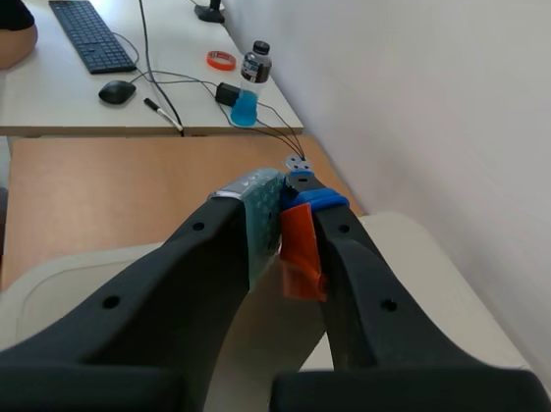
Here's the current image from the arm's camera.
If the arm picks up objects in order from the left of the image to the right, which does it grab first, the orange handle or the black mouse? the black mouse
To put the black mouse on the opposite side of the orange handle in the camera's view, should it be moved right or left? right
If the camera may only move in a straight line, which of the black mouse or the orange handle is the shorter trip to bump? the orange handle
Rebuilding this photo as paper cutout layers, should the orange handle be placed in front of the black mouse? yes
